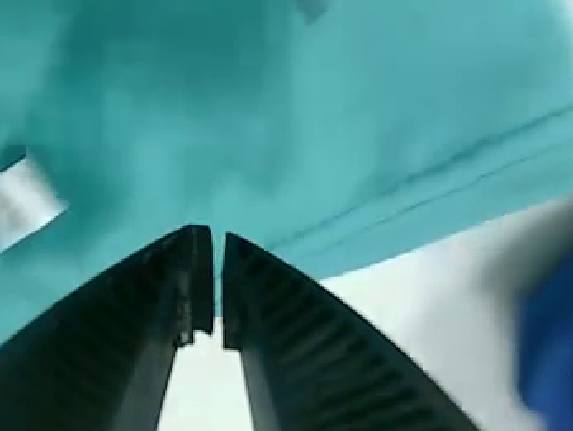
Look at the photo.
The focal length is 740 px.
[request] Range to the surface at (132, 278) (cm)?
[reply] That's 11.9 cm.
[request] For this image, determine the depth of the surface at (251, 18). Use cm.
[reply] Somewhere near 16.8 cm.
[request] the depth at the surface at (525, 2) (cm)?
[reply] It's roughly 17.8 cm from the lens.
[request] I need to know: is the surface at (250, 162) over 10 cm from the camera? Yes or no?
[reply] Yes
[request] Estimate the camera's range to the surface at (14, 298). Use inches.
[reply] Roughly 7.2 in from the viewpoint.
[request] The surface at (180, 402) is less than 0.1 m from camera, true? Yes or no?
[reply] No
